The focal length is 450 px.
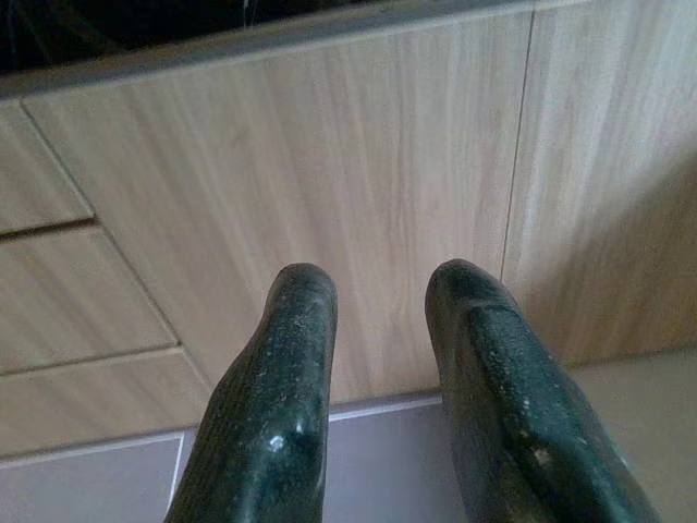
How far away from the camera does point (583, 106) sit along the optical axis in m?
0.450

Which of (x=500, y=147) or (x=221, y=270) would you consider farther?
(x=221, y=270)

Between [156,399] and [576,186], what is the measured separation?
0.724 m

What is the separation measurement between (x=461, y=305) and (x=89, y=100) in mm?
435

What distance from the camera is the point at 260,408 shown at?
0.055 meters

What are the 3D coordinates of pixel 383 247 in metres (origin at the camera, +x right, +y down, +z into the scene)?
(0.038, -0.016, 0.551)

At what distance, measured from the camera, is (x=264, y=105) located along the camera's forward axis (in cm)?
41.2

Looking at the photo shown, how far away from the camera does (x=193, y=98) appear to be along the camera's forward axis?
40.1 cm

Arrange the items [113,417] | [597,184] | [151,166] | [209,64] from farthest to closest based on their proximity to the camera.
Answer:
[113,417]
[597,184]
[151,166]
[209,64]

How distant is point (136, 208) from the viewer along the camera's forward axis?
47.5cm

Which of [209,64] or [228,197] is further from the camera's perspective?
[228,197]

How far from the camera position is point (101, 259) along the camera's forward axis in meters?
0.520

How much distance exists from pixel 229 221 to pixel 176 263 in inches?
3.74

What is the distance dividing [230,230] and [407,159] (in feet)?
0.712

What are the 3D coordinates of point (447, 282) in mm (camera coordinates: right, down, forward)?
(19, 4, 87)

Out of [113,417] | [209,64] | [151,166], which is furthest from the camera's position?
[113,417]

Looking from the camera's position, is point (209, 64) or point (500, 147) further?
point (500, 147)

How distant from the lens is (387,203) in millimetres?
504

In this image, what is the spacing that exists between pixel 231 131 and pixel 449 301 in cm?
39.4

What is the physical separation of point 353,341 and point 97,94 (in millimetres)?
459

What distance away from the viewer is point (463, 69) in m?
0.409

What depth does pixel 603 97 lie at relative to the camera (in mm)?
446

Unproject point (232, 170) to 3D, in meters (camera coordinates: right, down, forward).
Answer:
(-0.125, -0.093, 0.454)
